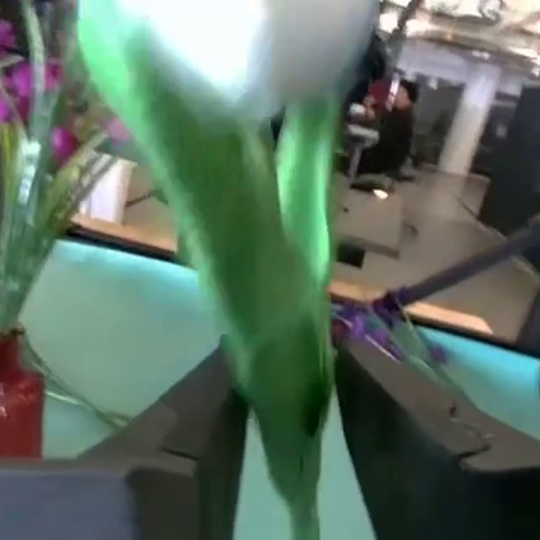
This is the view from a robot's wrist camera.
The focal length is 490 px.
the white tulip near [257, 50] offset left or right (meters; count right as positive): -0.009
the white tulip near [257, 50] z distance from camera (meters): 0.070
